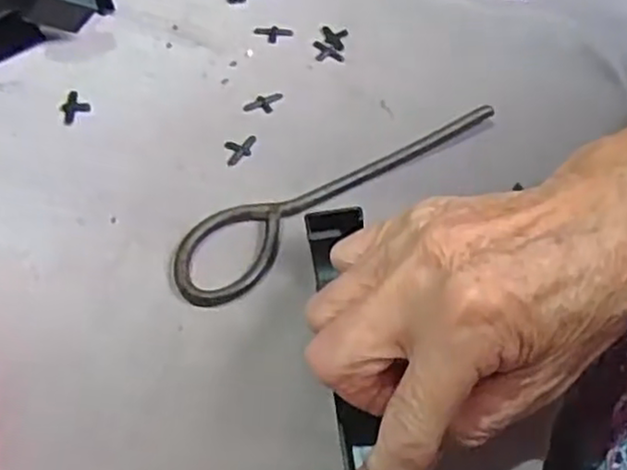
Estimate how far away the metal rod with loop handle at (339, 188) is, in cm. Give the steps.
Endpoints: (200, 306), (481, 106)
Physical span ≈ 16.5 cm
Apparent span = √((481 - 200)² + (306 - 106)²) = 345 px
Focal length ≈ 690 px
Depth = focal length · physical span / apparent span = 690 · 16.5 / 345 = 33.0 cm
